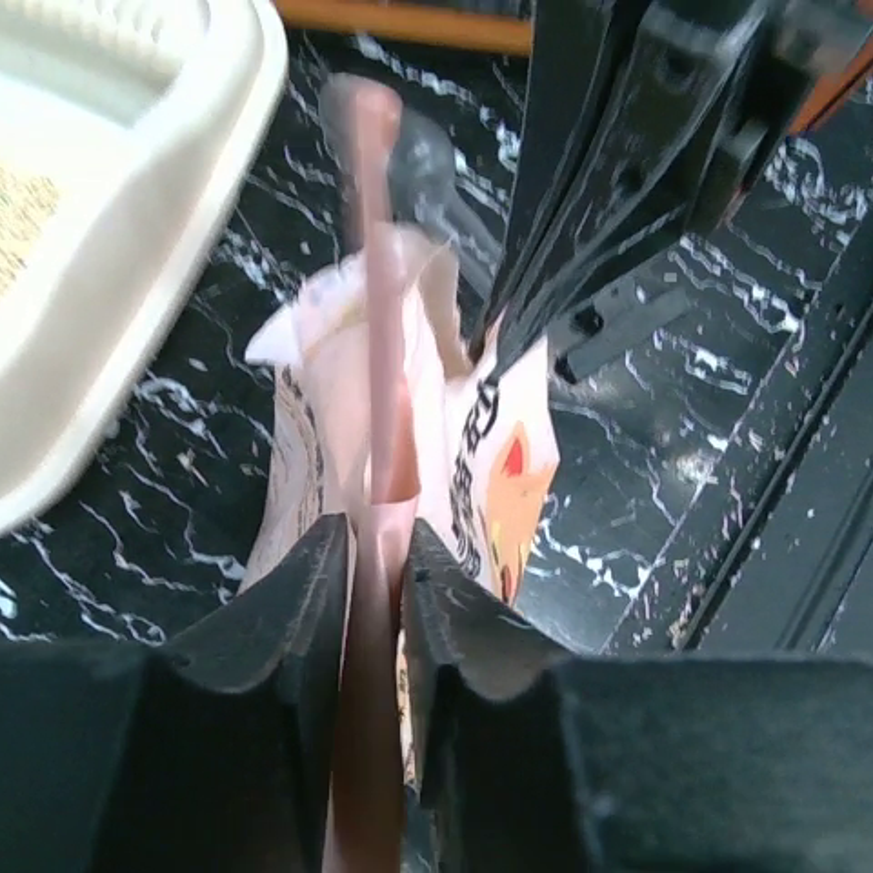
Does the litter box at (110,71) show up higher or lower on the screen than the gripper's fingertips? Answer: higher
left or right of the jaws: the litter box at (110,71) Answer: left
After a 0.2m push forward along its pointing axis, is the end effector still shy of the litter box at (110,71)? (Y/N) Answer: Y
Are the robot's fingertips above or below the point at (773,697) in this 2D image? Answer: above
